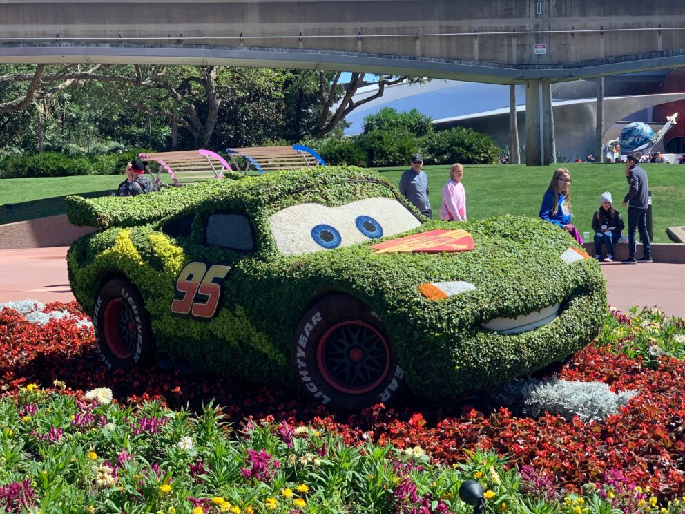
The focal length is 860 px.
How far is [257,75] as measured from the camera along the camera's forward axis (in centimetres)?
4050

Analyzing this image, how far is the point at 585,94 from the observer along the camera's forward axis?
236ft

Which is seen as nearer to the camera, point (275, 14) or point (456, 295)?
point (456, 295)

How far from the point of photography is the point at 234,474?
4.37 m

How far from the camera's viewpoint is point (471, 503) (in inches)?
123

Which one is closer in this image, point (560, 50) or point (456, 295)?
point (456, 295)

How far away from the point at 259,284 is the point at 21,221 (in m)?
17.0

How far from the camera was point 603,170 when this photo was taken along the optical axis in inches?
927

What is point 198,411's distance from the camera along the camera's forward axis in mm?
6040

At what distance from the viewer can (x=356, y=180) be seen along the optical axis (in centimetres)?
701

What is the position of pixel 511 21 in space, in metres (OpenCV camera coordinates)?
(5.23, -7.28, 26.55)

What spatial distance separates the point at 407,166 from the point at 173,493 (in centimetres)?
2692

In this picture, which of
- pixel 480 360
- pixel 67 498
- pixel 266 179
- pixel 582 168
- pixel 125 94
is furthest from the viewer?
pixel 125 94

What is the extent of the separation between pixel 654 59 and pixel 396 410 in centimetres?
2470

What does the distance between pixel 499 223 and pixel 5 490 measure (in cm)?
410

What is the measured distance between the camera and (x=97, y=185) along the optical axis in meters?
27.4

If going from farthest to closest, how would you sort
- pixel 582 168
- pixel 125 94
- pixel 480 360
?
pixel 125 94 > pixel 582 168 > pixel 480 360

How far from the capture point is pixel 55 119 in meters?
56.6

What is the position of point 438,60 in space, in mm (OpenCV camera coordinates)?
(2975, -6067, 26491)

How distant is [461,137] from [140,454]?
93.1 feet

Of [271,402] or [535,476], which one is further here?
[271,402]

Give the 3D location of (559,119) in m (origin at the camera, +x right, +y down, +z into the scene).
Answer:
(16.84, -10.63, 66.52)

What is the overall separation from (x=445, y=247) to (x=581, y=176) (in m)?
17.6
